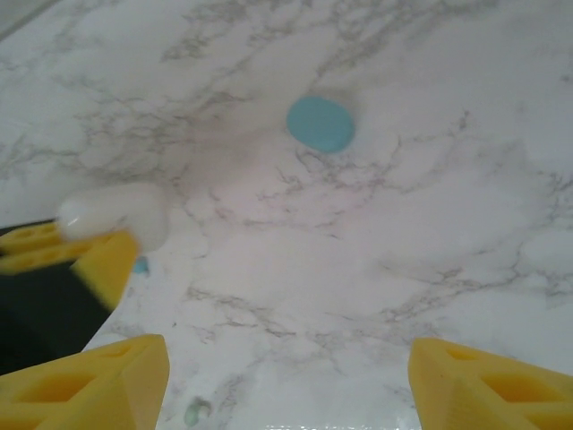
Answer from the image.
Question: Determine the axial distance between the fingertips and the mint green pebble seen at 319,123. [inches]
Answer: 9.3 in

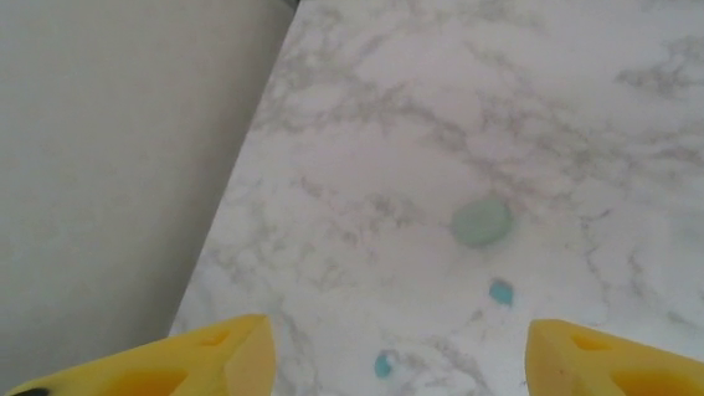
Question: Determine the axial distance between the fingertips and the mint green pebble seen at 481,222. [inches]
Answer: 13.9 in

